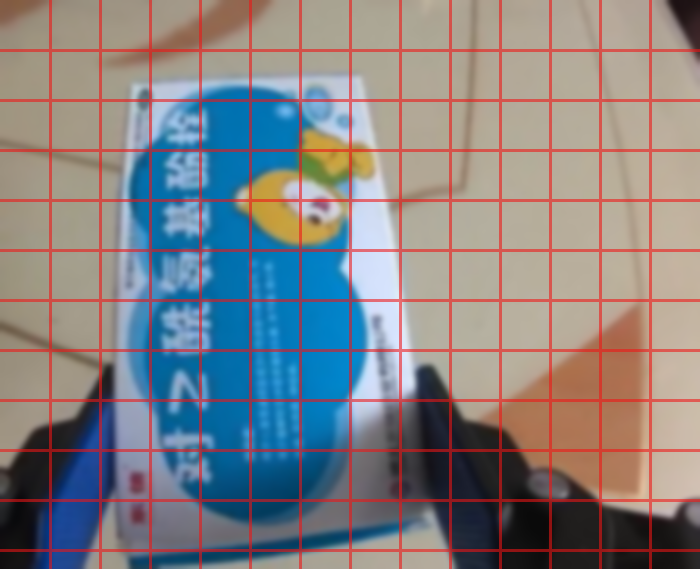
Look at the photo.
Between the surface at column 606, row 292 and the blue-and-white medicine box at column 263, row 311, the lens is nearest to the blue-and-white medicine box at column 263, row 311.
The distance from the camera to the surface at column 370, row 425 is 10.6 cm.
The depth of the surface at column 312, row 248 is 11.9 cm.
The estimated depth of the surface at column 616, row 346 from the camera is 24.1 cm.
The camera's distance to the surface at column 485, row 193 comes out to 28.2 cm.
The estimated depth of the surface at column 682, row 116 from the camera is 35.1 cm.
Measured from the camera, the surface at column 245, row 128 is 12.9 cm away.
